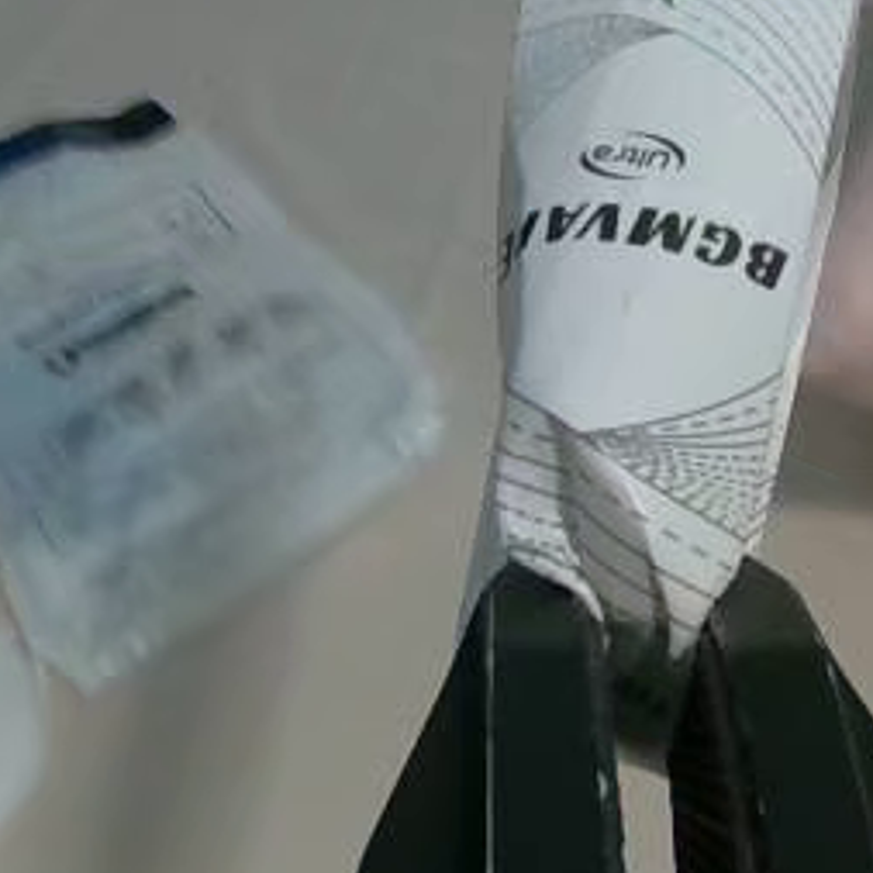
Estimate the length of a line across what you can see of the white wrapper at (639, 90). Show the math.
True size ≈ 2.7 cm
Edges: (516, 73), (837, 119)
Apparent size = √((837 - 516)² + (119 - 73)²) = 324 px
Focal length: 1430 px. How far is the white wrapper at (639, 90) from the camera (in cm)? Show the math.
Depth = focal length × true size / apparent size = 1430 × 2.7 / 324 = 11.9 cm
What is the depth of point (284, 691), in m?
0.462
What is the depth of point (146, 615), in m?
0.485
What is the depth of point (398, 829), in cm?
7.6
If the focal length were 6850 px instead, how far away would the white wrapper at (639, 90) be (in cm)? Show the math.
Depth = focal length × true size / apparent size = 6850 × 2.7 / 324 = 57.1 cm
